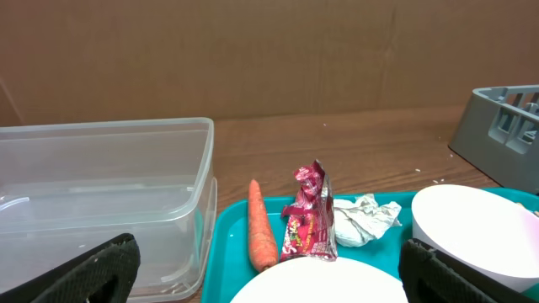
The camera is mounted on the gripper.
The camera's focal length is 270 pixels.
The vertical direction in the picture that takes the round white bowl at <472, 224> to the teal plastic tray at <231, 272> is down.
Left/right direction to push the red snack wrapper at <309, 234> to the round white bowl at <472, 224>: right.
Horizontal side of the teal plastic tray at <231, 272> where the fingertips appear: right
